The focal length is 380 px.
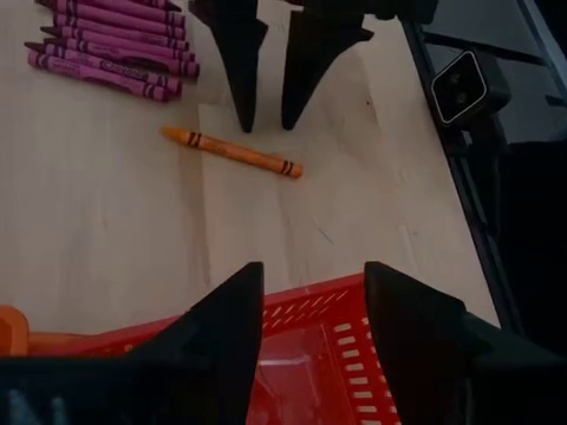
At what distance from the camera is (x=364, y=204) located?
0.880 ft

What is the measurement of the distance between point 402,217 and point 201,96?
0.164 metres

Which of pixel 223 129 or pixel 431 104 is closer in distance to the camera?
pixel 223 129

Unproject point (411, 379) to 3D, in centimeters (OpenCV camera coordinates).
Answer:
(2.6, 3.4, 7.7)

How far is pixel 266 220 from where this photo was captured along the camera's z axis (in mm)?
238

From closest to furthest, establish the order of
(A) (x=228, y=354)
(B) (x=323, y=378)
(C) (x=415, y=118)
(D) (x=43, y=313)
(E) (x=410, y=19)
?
(A) (x=228, y=354) < (D) (x=43, y=313) < (B) (x=323, y=378) < (E) (x=410, y=19) < (C) (x=415, y=118)

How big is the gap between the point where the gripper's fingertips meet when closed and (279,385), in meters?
0.118

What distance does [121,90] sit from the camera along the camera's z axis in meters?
0.241

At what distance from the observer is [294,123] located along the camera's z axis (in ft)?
0.866

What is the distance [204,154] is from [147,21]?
102 mm

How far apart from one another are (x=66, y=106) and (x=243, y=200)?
0.118 metres

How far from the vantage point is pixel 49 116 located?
0.721 ft

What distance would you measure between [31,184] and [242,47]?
13.6 centimetres

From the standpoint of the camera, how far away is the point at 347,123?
0.959 ft

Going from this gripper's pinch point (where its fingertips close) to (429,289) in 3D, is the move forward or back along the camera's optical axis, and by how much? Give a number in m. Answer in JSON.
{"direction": "back", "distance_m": 0.025}

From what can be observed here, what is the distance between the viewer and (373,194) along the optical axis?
0.274 m

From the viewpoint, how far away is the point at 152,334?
0.480 ft

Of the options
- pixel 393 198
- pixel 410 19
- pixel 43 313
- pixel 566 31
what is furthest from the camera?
pixel 566 31

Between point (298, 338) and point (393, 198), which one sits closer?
point (298, 338)

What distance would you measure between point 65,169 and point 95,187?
19mm

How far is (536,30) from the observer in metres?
2.222

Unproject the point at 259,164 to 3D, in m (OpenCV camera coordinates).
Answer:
(-0.016, -0.031, 0.249)

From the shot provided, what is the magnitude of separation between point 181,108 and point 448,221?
209mm

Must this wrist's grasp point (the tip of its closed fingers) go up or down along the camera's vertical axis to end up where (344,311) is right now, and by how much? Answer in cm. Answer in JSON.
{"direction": "down", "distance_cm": 3.4}

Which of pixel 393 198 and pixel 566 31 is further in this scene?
pixel 566 31

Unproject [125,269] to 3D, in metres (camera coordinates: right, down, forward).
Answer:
(-0.083, 0.030, 0.201)

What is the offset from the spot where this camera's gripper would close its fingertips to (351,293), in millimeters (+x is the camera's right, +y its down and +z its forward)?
(23, 20, 80)
